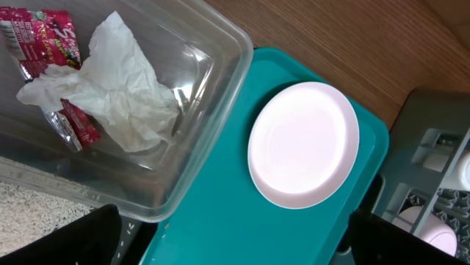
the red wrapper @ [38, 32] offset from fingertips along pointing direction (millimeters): 167
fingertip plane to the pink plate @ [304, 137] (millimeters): 248
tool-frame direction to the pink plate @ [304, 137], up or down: down
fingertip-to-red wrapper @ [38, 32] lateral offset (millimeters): 183 left
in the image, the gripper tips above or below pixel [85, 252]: above
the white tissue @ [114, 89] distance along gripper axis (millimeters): 165
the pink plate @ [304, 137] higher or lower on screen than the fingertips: higher
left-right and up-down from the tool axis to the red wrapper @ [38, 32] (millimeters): 183 left, 59 up
